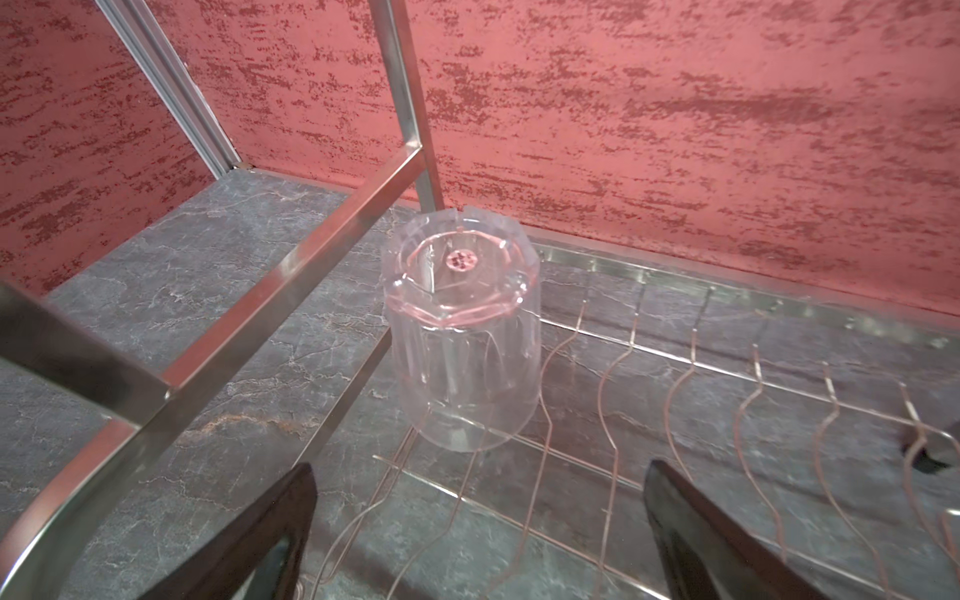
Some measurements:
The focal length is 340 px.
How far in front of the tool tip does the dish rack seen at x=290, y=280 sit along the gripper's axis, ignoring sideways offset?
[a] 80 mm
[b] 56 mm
b
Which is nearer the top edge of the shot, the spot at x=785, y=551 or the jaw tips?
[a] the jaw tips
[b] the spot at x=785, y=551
a
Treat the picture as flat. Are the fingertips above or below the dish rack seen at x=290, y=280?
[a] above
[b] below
b
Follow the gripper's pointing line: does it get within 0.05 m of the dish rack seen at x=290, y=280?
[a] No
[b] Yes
a
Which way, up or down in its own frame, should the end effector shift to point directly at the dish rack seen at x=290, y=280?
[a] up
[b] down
a
